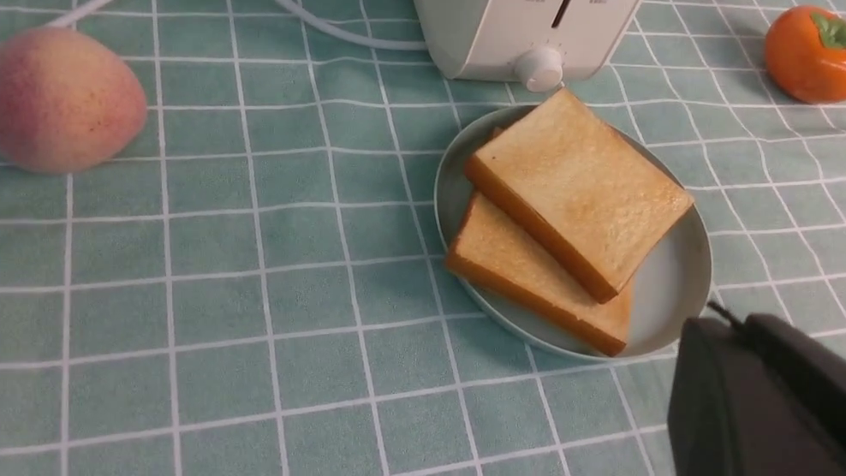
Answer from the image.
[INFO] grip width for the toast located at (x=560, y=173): 109 millimeters
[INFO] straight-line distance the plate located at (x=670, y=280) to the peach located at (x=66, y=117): 357 millimeters
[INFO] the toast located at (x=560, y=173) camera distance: 459 millimeters
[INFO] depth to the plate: 485 millimeters
